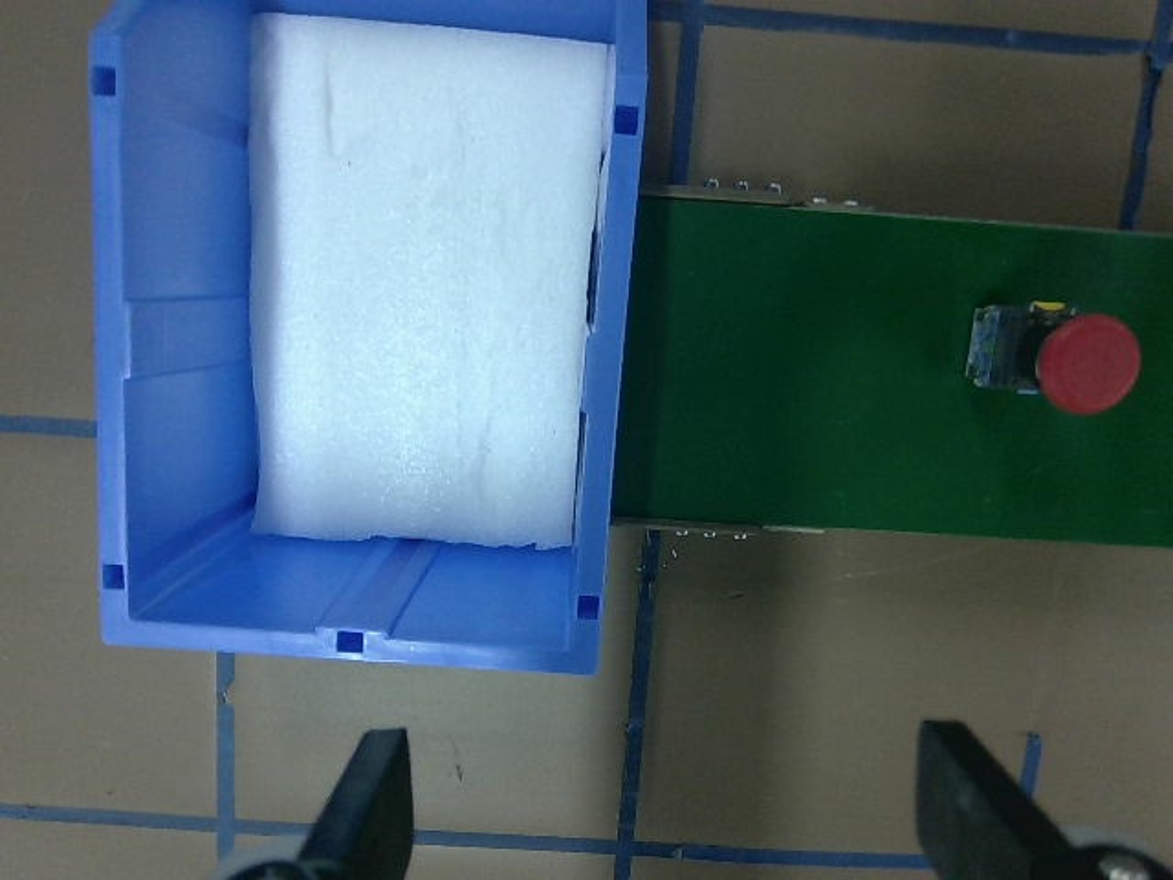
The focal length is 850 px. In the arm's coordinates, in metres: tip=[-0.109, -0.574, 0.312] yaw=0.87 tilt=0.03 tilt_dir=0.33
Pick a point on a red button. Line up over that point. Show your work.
Red button: pixel (1089, 362)
Where the gripper would land: (615, 528)
Gap right in the image ≈ 0.183 m
Gap up in the image ≈ 0.063 m
Image right, in the arm's axes = (cos(yaw), sin(yaw)) = (cos(0.87), sin(0.87)) = (0.645, 0.764)
Image up, in the arm's axes = (-sin(yaw), cos(yaw)) = (-0.764, 0.645)
Move = gap right × image right + gap up × image up = 0.183 × (0.645, 0.764) + 0.063 × (-0.764, 0.645) = (0.070, 0.180) m
New position = tip + move = (-0.109, -0.574) + (0.070, 0.180) = (-0.039, -0.394) m
Length of the move = √(0.070² + 0.180²) = 0.193 m
Already lined up (within 0.02 m)? 0.193 ≥ 0.02, so no
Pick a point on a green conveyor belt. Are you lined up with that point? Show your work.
Green conveyor belt: pixel (800, 395)
Where the gripper would land: (615, 528)
Gap right in the image ≈ 0.089 m
Gap up in the image ≈ 0.048 m
Image right, in the arm's axes = (cos(yaw), sin(yaw)) = (cos(0.87), sin(0.87)) = (0.645, 0.764)
Image up, in the arm's axes = (-sin(yaw), cos(yaw)) = (-0.764, 0.645)
Move = gap right × image right + gap up × image up = 0.089 × (0.645, 0.764) + 0.048 × (-0.764, 0.645) = (0.021, 0.099) m
New position = tip + move = (-0.109, -0.574) + (0.021, 0.099) = (-0.088, -0.475) m
Length of the move = √(0.021² + 0.099²) = 0.101 m
Lined up (within 0.02 m)? 0.101 ≥ 0.02, so no
